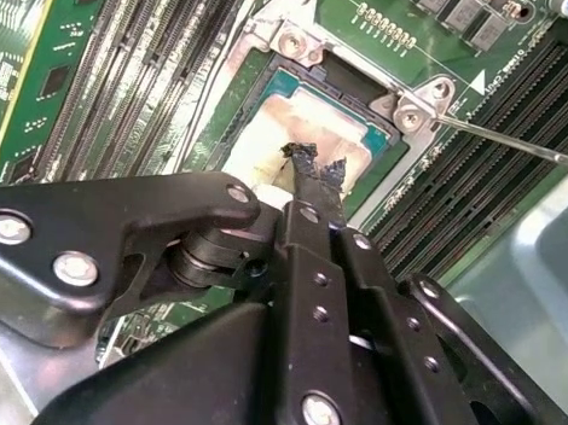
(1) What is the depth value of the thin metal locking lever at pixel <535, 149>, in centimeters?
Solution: Approx. 12.1 centimeters
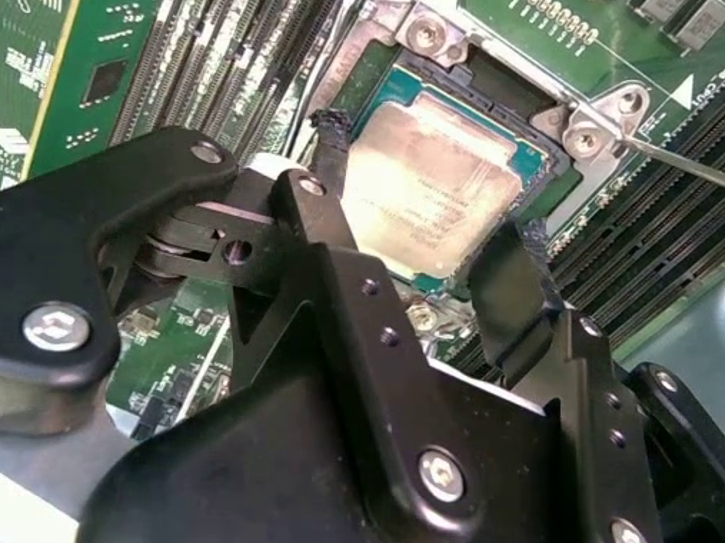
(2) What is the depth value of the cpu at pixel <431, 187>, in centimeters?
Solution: Approx. 14.3 centimeters
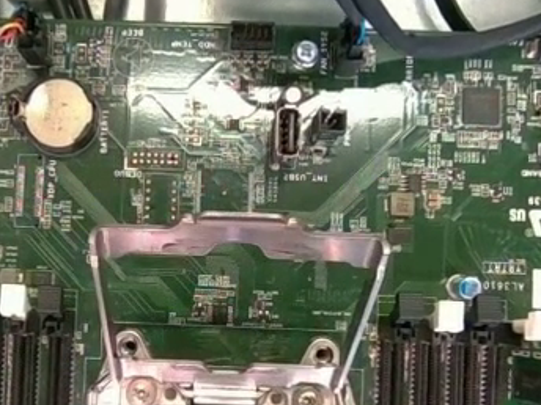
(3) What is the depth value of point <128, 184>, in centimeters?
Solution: Approx. 18.0 centimeters
